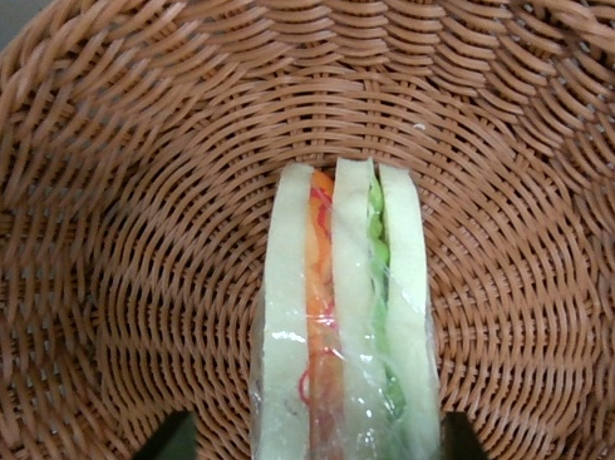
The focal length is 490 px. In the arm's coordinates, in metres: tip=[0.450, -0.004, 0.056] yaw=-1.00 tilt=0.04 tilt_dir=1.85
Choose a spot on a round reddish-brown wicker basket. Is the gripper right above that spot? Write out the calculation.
Round reddish-brown wicker basket: pixel (127, 137)
Going straight down, the gripper lands at: (322, 425)
Offset right in the image ≈ -0.078 m
Offset up in the image ≈ 0.100 m
Image right, in the arm's axes = (cos(yaw), sin(yaw)) = (cos(-1.00), sin(-1.00)) = (0.540, -0.841)
Image up, in the arm's axes = (-sin(yaw), cos(yaw)) = (0.841, 0.540)
Move = offset right · image right + offset up · image up = -0.078 · (0.540, -0.841) + 0.100 · (0.841, 0.540) = (0.042, 0.120) m
New position = tip + move = (0.450, -0.004) + (0.042, 0.120) = (0.492, 0.116) m
Length of the move = √(0.042² + 0.120²) = 0.127 m
Lined up (within 0.02 m)? 0.127 ≥ 0.02, so no
